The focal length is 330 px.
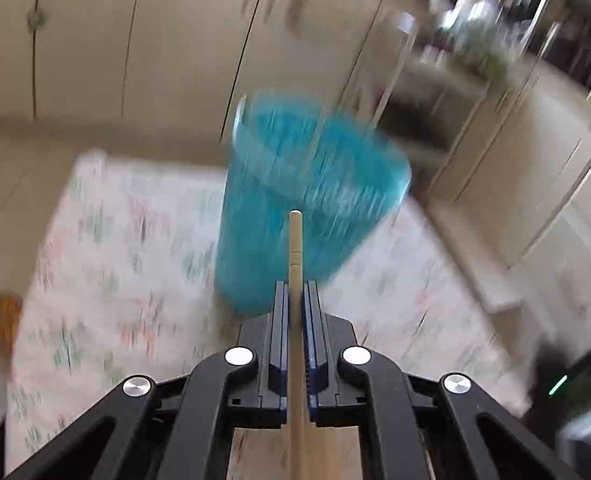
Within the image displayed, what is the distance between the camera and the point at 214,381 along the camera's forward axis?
69mm

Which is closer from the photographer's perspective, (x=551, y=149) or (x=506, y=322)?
(x=551, y=149)

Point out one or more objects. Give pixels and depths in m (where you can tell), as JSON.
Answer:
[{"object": "blue basket", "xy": [307, 192], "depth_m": 0.188}, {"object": "chopstick", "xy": [295, 245]}]

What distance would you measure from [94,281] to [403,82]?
107.9cm

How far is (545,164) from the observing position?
2.199ft

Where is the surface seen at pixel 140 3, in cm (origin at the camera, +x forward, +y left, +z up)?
(69.0, 45.2, 67.4)

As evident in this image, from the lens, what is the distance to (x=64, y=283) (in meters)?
0.232

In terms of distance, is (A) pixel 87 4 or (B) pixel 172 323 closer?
(B) pixel 172 323

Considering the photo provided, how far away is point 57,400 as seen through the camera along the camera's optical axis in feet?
0.552

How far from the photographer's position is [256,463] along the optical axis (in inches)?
7.76

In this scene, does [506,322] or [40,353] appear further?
[506,322]

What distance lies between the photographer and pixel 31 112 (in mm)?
833

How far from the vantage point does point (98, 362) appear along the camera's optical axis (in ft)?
0.671

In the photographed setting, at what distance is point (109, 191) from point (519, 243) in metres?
0.934

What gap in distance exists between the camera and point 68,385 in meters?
0.181

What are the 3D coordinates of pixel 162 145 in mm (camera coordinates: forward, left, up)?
(1075, 479, 330)

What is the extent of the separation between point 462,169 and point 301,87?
0.601m

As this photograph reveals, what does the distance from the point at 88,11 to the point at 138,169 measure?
2.581 feet
